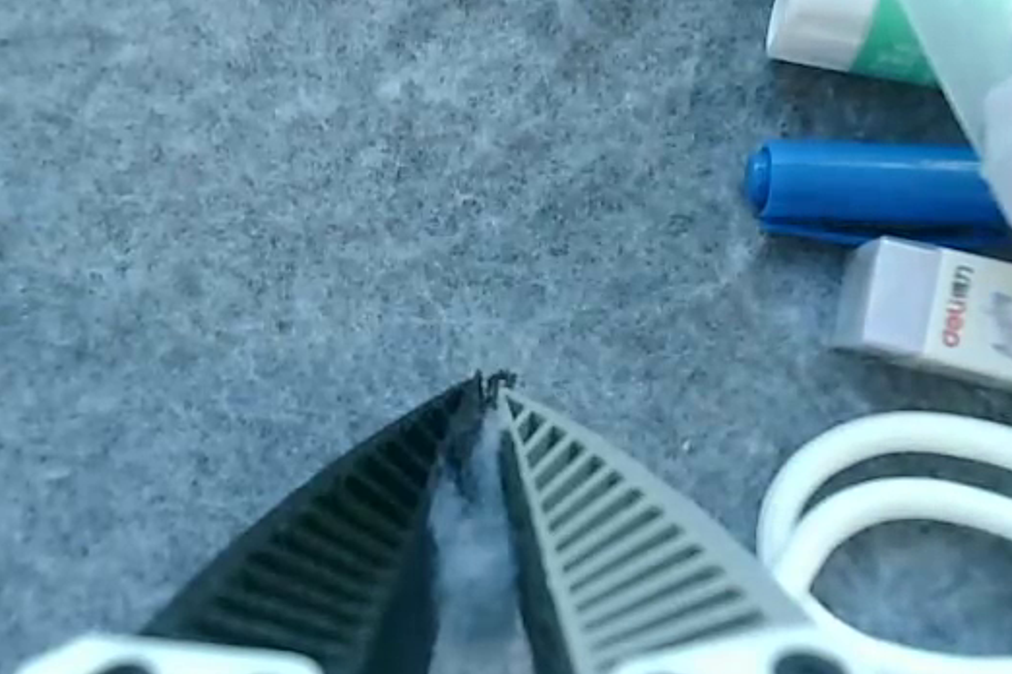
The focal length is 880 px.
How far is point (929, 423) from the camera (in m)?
0.129
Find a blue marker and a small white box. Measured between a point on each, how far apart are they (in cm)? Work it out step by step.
Blue marker: at (875, 188), depth ≈ 13.0 cm
Small white box: at (981, 318), depth ≈ 12.3 cm
Difference in the image plane ≈ 2.2 cm
Depth difference = 13.0 - 12.3 = 0.7 cm
Distance = √(difference in the image plane² + depth difference²) = √(2.2² + 0.7²) = 2.3 cm
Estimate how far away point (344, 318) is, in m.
0.137
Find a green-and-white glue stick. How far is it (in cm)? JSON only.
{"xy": [844, 8], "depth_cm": 13.1}
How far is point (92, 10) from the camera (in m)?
0.146
